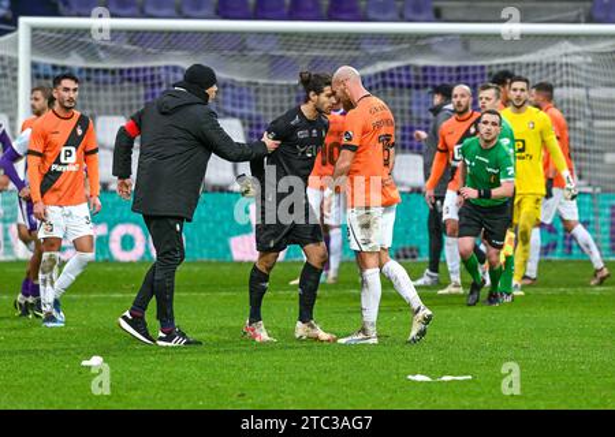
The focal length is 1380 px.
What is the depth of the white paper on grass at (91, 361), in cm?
975.8
